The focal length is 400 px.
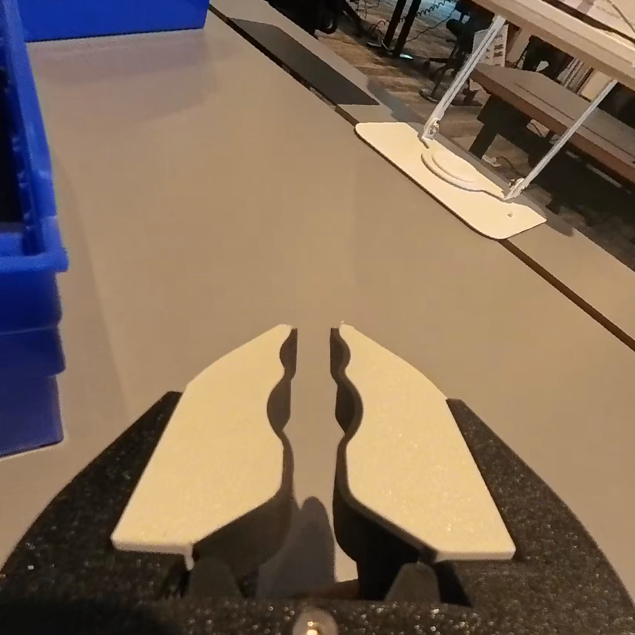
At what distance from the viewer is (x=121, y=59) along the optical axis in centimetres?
42.5

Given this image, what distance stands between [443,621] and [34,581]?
0.057 meters

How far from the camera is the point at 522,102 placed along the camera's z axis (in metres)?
1.500

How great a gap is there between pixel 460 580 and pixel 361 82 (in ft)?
2.362

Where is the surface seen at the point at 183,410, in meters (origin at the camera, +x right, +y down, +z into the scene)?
(-0.029, 0.021, 0.086)

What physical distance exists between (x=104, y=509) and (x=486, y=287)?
349 mm

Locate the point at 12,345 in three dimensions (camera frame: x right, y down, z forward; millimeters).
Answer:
(-84, 8, 109)

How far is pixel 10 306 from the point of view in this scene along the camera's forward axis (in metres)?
0.099

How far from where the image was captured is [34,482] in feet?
0.477

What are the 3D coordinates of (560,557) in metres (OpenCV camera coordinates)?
(0.037, 0.037, 0.058)

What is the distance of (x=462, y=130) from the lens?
3650 mm

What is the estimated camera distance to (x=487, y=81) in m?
1.563

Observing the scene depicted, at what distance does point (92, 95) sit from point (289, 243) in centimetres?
22.2

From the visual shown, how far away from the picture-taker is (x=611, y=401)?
11.85 inches

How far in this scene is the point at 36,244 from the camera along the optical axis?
0.389ft

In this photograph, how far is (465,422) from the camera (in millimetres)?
85
